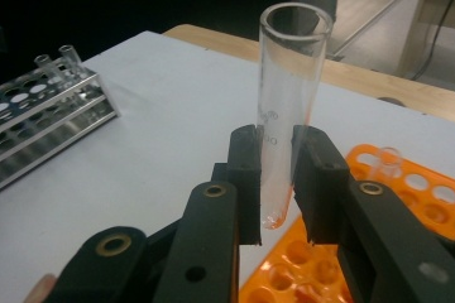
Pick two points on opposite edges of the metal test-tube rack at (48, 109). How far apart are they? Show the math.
Physical size ~ 11.8 cm
Edges: (10, 81), (54, 153)
Size in the image = sqrt((54 - 10)**2 + (153 - 81)**2) = 84 px
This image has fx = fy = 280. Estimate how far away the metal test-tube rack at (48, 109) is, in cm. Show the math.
Depth = focal length * physical size / size in the image = 280 * 11.8 / 84 = 39.3 cm
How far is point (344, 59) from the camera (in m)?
1.784
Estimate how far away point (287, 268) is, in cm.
19.5
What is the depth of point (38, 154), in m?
0.353
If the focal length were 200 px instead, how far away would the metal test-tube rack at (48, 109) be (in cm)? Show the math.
Depth = focal length * physical size / size in the image = 200 * 11.8 / 84 = 28.1 cm
